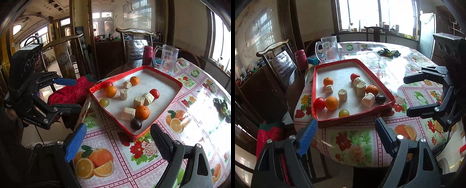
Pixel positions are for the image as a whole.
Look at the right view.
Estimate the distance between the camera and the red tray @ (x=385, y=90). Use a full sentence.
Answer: Looking through the camera, the red tray @ (x=385, y=90) is about 24.1 centimetres away.
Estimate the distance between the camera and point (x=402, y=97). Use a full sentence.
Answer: Looking through the camera, point (x=402, y=97) is about 24.1 centimetres away.
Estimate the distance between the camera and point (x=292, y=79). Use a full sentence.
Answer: Looking through the camera, point (x=292, y=79) is about 45.4 centimetres away.
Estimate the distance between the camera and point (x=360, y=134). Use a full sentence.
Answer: Looking through the camera, point (x=360, y=134) is about 17.7 centimetres away.
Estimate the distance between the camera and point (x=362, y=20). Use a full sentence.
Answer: Looking through the camera, point (x=362, y=20) is about 132.0 centimetres away.
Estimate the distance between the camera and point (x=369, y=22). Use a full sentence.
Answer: Looking through the camera, point (x=369, y=22) is about 131.8 centimetres away.
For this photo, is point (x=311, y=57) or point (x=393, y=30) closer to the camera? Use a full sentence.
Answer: Comparing point (x=311, y=57) and point (x=393, y=30), the smaller distance from the camera belongs to point (x=311, y=57).
